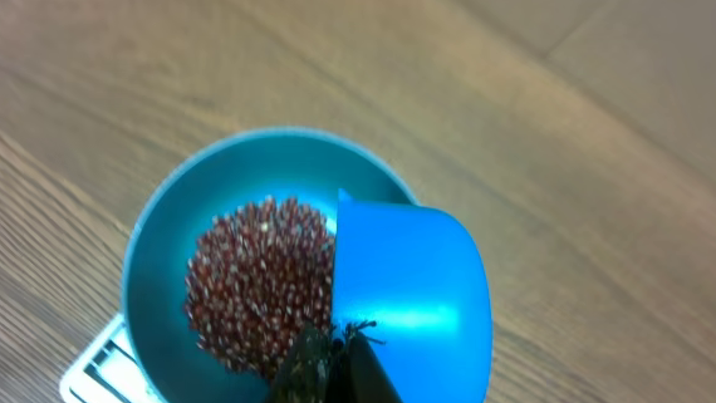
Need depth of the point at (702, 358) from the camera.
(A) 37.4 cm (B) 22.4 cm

(A) 37.4 cm

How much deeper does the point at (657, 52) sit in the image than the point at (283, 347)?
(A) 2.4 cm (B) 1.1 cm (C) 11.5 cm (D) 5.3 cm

(C) 11.5 cm

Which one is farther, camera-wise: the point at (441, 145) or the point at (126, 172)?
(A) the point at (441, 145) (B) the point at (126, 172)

(A) the point at (441, 145)

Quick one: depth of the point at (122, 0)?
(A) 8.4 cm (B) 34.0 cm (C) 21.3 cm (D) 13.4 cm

(B) 34.0 cm

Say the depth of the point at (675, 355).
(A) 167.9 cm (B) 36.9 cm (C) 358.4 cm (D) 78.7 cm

(B) 36.9 cm

